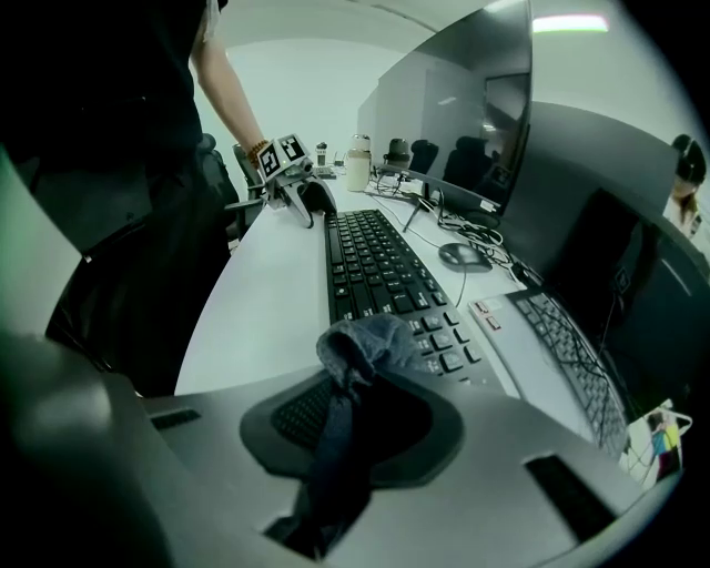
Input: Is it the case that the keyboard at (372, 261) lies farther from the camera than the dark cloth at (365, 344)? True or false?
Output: true
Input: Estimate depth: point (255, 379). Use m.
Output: ~0.118 m
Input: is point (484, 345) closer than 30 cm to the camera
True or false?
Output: true
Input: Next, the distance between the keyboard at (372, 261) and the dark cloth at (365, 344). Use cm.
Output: ~13.1 cm
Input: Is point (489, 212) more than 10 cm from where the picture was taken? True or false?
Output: true
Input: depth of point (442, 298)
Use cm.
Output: ~16.5 cm
